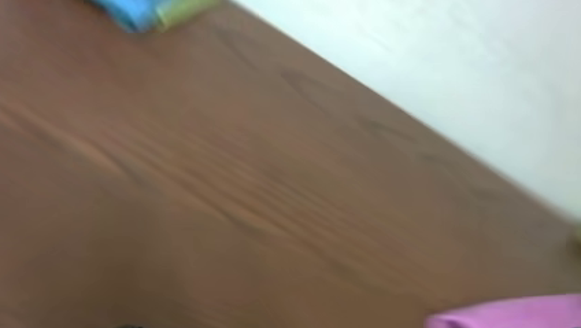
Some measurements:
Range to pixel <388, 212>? It's roughly 437 mm from the lens.
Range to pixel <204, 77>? It's roughly 433 mm from the lens.
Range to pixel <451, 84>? It's roughly 635 mm from the lens.
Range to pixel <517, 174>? It's roughly 707 mm from the lens.
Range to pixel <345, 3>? It's roughly 591 mm from the lens.
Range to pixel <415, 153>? It's roughly 568 mm from the lens.
